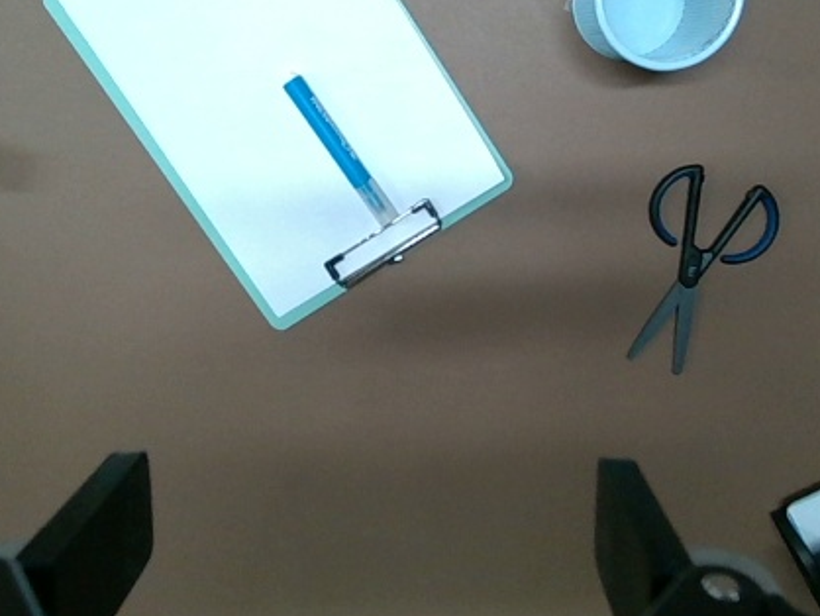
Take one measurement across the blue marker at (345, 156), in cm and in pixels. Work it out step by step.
Actual span ≈ 12.8 cm
Endpoints: (291, 81), (392, 222)
Span in the image = √((392 - 291)² + (222 - 81)²) = 173 px
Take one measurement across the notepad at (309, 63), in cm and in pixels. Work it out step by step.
Actual span ≈ 22.1 cm
Endpoints: (160, 167), (400, 0)
Span in the image = √((400 - 160)² + (167 - 0)²) = 292 px
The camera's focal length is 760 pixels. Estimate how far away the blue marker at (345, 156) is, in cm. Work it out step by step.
Distance from the camera = focal length × actual span / span in the image = 760 × 12.8 / 173 = 56.2 cm
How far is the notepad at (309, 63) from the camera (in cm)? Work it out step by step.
Distance from the camera = focal length × actual span / span in the image = 760 × 22.1 / 292 = 57.5 cm
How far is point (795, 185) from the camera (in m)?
0.566
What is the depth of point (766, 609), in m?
0.101
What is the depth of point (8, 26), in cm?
56.4
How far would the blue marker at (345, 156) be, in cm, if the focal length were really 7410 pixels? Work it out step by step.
Distance from the camera = focal length × actual span / span in the image = 7410 × 12.8 / 173 = 548.3 cm
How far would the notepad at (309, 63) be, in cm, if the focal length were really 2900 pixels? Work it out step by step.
Distance from the camera = focal length × actual span / span in the image = 2900 × 22.1 / 292 = 219.5 cm
